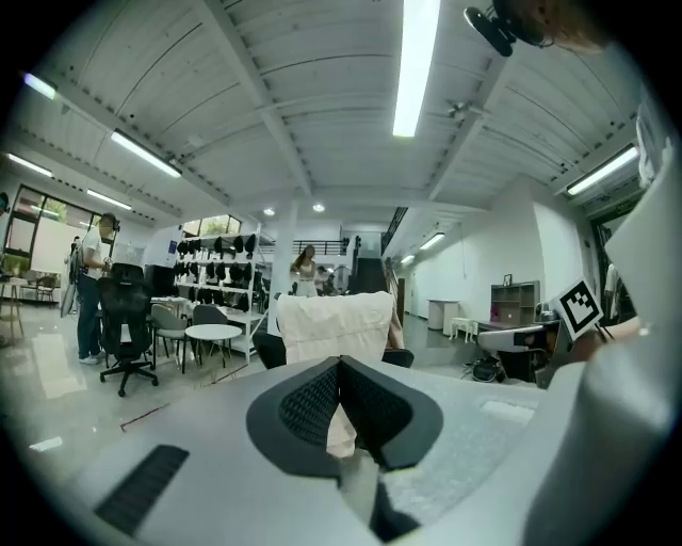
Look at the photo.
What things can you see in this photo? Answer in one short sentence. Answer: I can see a dark gripper, a white cloth, office chairs, a small table, shelves, people and ceiling lights.
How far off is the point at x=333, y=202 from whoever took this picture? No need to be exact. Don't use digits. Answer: two hundred sixty-five centimetres
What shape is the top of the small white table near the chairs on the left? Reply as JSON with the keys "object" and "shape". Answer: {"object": "small white table", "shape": "round"}
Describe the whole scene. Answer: This is a wide fisheye view of a bright indoor workspace with a white ceiling and long strip lights. A dark gripper is in the foreground over a pale surface, with a white cloth just beyond it. Farther back are chairs, shelves of dark items, and a few people standing.
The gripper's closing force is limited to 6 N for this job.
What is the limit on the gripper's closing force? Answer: 6 N
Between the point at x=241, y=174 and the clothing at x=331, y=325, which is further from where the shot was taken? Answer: the point at x=241, y=174
